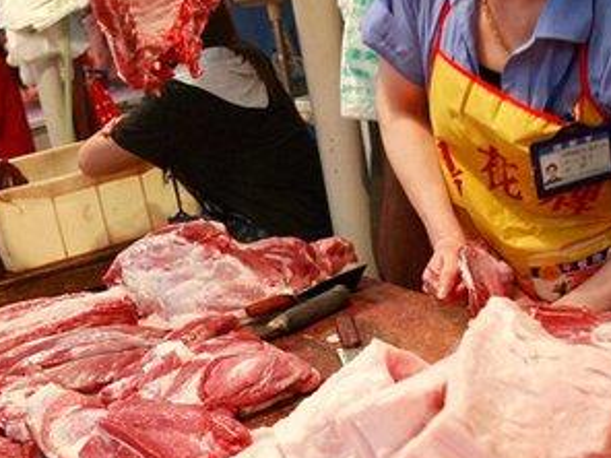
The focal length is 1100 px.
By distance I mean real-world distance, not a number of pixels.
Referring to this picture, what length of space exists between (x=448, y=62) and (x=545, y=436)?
1.53 metres

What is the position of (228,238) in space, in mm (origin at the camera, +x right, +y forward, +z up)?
(-272, 3781, -33)

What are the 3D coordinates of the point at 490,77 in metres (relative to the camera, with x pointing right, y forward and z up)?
(0.47, 2.93, 0.39)

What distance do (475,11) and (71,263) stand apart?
2.28 metres

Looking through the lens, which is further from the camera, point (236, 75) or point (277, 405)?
point (236, 75)

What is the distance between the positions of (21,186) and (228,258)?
1.50m

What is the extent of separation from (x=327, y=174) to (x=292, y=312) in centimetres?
126

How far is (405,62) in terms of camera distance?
3.23 metres

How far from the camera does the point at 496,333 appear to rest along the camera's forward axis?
1.78 metres

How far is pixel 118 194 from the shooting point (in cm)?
468

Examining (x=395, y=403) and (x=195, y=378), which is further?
(x=195, y=378)

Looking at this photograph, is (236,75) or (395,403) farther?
(236,75)

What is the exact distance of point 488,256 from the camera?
9.06ft

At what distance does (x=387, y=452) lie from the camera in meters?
1.66

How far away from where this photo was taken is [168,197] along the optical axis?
15.8ft

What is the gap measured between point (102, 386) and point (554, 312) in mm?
1395

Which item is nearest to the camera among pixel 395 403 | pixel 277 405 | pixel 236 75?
pixel 395 403

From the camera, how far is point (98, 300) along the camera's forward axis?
3751 mm

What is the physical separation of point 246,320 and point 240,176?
1.45 m

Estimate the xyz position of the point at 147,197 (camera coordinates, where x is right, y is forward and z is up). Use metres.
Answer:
(-0.69, 4.77, 0.14)

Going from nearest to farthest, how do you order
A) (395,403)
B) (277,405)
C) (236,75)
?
(395,403) → (277,405) → (236,75)

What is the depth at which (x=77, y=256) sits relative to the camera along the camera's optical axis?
4.61 metres

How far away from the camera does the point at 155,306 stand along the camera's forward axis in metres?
3.54
